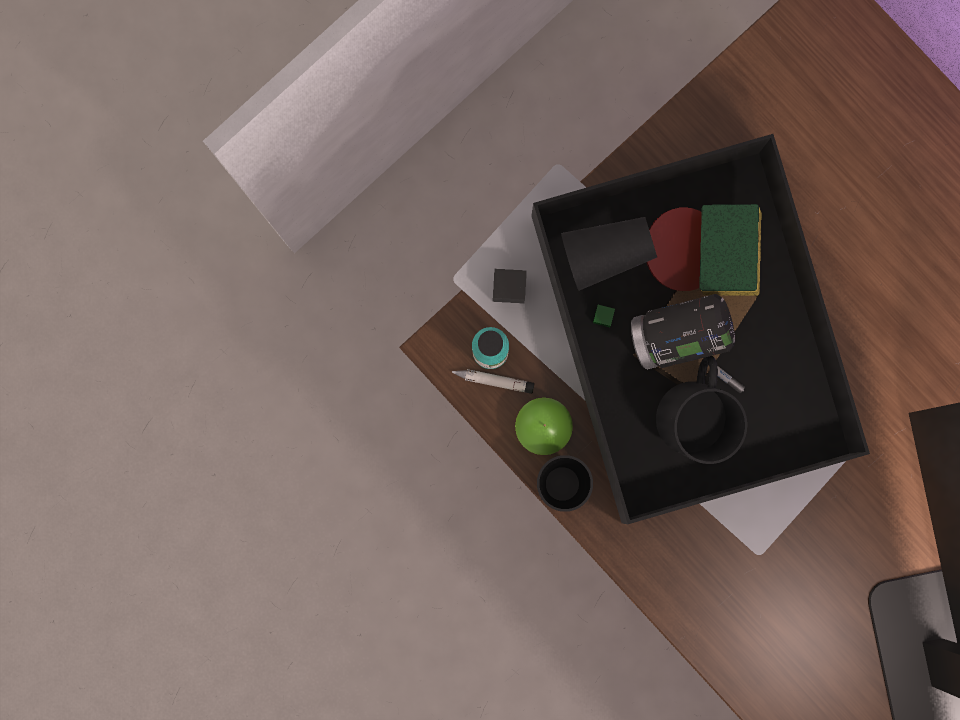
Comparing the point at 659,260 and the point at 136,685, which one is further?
the point at 136,685

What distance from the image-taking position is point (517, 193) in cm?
345.1

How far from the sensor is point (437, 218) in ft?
11.32

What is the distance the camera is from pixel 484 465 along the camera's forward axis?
11.230 ft

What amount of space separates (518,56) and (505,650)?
0.96m

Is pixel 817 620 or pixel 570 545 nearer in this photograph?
pixel 817 620

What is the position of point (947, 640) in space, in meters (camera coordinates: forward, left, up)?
(2.602, -0.568, -0.341)

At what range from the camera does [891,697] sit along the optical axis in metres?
2.63

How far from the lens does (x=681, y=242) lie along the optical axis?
2595 mm

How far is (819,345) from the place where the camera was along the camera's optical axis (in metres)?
2.65

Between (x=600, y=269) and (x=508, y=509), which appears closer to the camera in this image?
(x=600, y=269)

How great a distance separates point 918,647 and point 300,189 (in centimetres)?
106.8

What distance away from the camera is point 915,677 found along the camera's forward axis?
2636mm

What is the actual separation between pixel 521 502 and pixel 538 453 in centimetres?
80.1

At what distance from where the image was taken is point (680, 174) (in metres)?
2.67

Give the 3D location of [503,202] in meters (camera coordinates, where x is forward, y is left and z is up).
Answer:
(3.450, -0.038, 0.254)

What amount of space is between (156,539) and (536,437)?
40.15 inches
